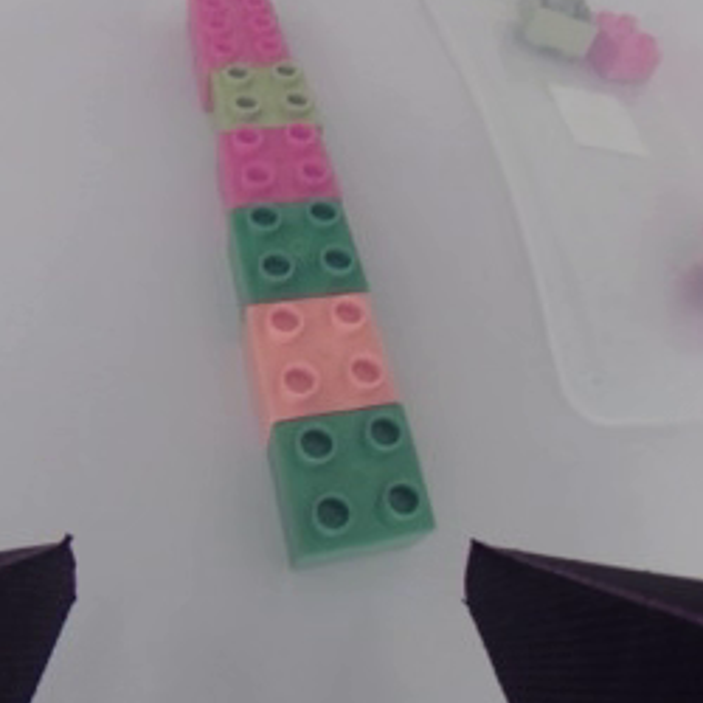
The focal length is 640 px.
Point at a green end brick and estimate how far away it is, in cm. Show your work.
Location: (352, 479)
Edges: (279, 497), (420, 469)
Span in pixels = sqrt((420 - 279)^2 + (497 - 469)^2) = 144 px
True span ≈ 3.3 cm
Depth = focal length * true span / span in pixels = 640 * 3.3 / 144 = 14.7 cm
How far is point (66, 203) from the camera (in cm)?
19.0
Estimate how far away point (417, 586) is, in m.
0.15
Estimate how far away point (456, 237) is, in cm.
19.8
